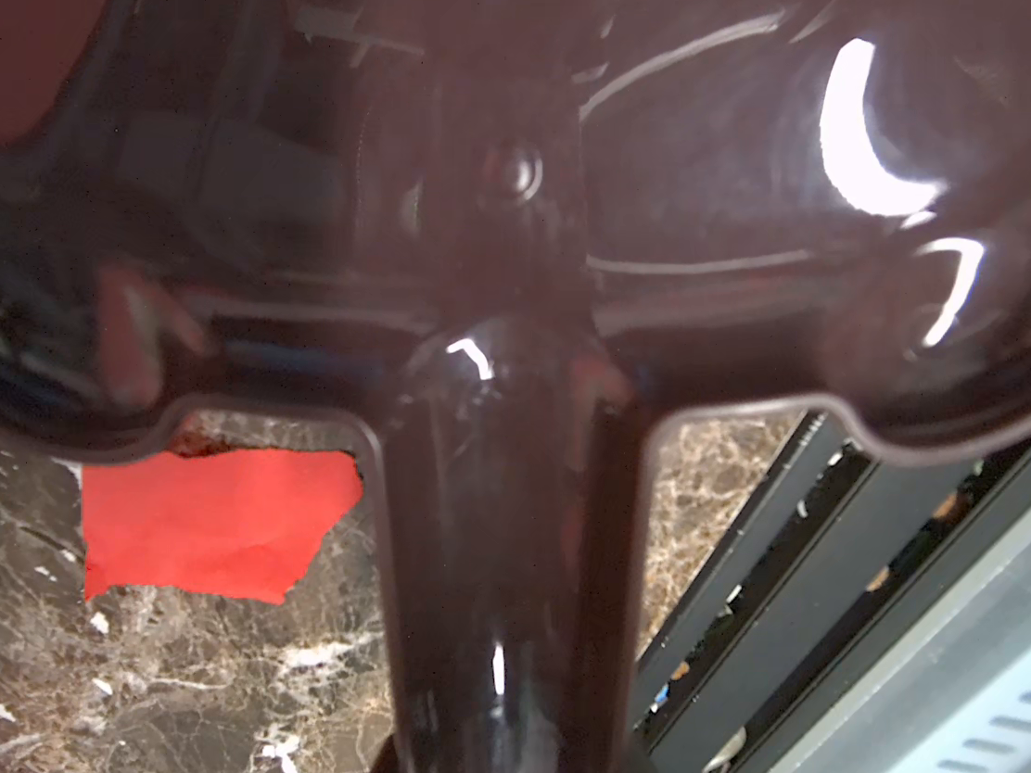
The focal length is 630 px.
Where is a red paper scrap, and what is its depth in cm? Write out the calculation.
Pixel: (224, 522)
Opposite edges: (83, 526), (331, 526)
Size in the image = 331 - 83 = 248 px
True size ≈ 5.6 cm
Distance = focal length * true size / size in the image = 630 * 5.6 / 248 = 14.2 cm
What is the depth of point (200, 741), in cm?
18.8
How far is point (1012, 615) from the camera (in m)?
0.154
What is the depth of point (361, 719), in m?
0.181
